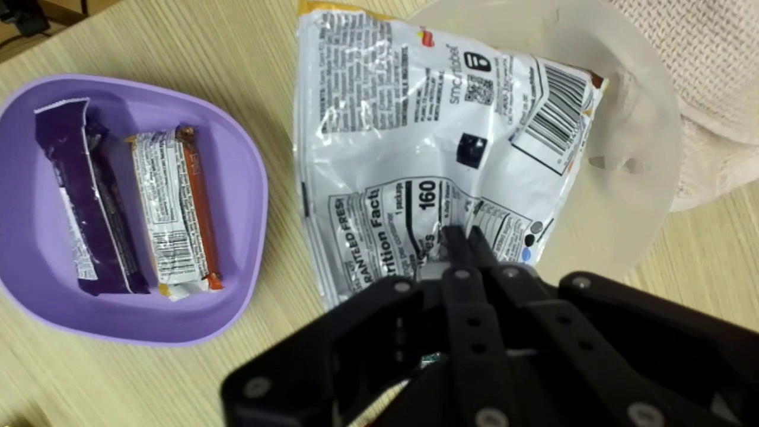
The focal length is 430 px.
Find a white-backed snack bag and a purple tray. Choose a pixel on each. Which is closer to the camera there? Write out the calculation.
White-backed snack bag: pixel (443, 122), depth ≈ 15.4 cm
Purple tray: pixel (138, 319), depth ≈ 33.3 cm
Comparison: 15.4 < 33.3
Answer: white-backed snack bag
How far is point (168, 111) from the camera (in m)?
0.307
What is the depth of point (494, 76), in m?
0.155
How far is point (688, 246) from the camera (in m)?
0.357
